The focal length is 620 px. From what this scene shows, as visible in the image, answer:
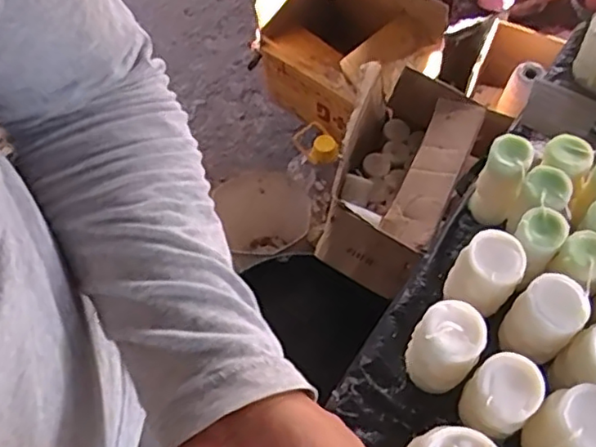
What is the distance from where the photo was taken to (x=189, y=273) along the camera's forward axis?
0.320 m

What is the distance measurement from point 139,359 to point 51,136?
0.462ft

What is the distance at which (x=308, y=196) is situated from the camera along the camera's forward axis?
1.306 meters

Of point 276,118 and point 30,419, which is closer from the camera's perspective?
point 30,419

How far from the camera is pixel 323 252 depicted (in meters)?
1.025

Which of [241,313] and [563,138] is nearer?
[241,313]

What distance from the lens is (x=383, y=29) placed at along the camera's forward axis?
4.567 ft

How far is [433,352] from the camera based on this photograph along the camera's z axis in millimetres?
542

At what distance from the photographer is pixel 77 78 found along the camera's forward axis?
33.6cm

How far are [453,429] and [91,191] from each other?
0.344m

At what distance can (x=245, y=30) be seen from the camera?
180.4 centimetres

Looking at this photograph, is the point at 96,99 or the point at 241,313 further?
the point at 96,99

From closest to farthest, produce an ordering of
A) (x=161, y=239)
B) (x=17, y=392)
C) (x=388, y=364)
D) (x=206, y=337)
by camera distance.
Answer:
1. (x=17, y=392)
2. (x=206, y=337)
3. (x=161, y=239)
4. (x=388, y=364)

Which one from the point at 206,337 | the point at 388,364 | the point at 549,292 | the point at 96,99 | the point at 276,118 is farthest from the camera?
the point at 276,118

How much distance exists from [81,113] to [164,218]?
8.1 centimetres

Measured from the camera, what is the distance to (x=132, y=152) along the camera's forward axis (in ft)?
1.152

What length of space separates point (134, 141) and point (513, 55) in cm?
137.2

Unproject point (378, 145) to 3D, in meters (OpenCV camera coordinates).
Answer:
(0.163, -0.158, 1.234)

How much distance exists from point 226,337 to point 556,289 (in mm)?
377

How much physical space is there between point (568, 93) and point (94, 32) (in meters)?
0.701

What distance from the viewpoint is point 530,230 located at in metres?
0.598

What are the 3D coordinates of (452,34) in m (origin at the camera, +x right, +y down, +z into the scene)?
(0.363, -0.444, 1.420)

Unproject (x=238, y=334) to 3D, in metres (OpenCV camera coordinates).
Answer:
(-0.028, 0.053, 0.299)
